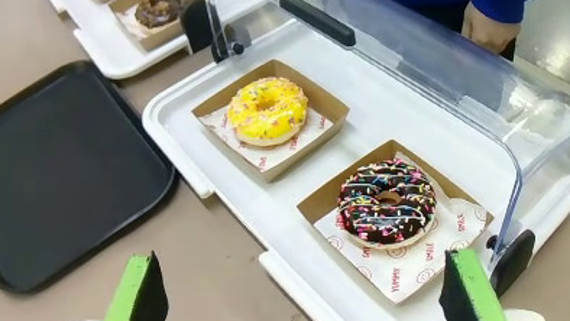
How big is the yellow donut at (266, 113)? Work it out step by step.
Actual size ≈ 9.3 cm
Edge pixels: (227, 112), (305, 112)
Apparent size = 305 - 227 = 78 px
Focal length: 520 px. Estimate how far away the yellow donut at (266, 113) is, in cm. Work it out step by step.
Distance = focal length × actual size / apparent size = 520 × 9.3 / 78 = 62.0 cm
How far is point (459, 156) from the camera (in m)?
0.55
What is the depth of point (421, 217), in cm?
46.5
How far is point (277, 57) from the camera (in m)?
0.71
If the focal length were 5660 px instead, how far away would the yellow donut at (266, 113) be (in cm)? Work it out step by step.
Distance = focal length × actual size / apparent size = 5660 × 9.3 / 78 = 674.8 cm
